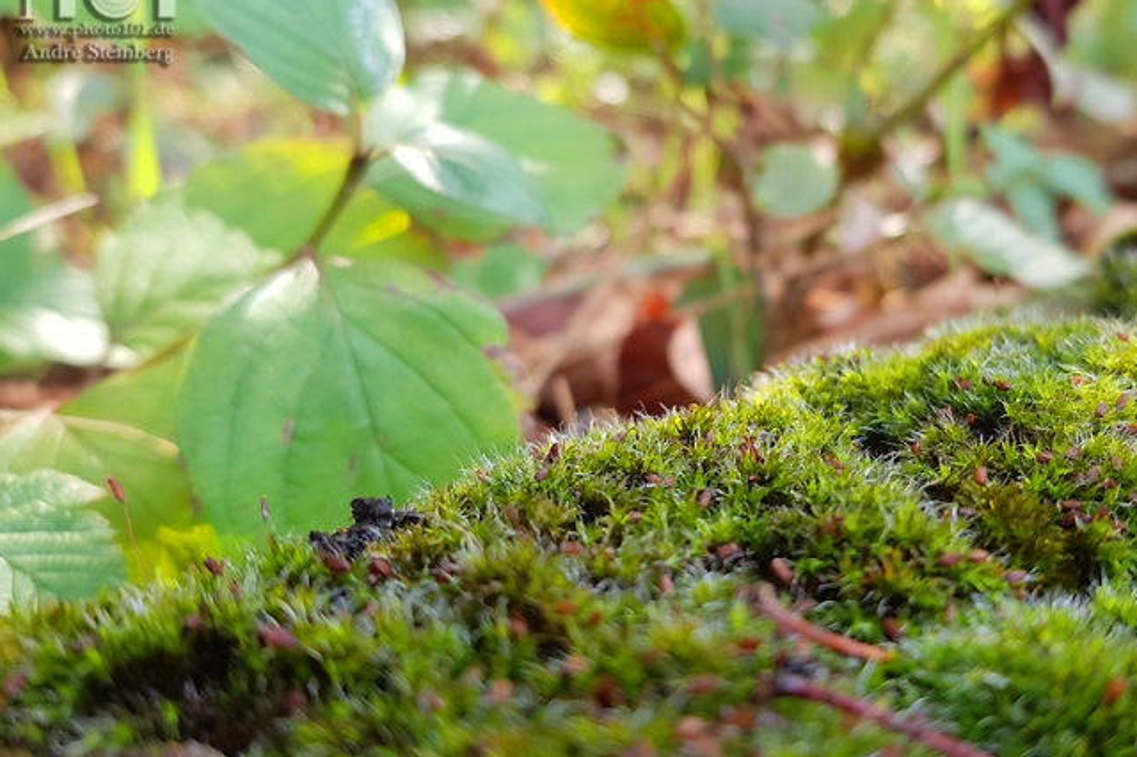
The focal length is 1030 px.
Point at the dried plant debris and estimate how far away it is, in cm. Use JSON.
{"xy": [365, 528], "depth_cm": 10.9}
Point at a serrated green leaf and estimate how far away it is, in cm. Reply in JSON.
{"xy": [340, 393], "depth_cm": 14.1}
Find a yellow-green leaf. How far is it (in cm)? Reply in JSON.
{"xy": [603, 2], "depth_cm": 21.3}
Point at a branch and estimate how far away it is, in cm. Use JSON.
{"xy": [988, 29], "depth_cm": 22.9}
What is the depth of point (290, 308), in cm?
14.2
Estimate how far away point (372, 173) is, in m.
0.160
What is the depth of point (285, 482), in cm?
13.8
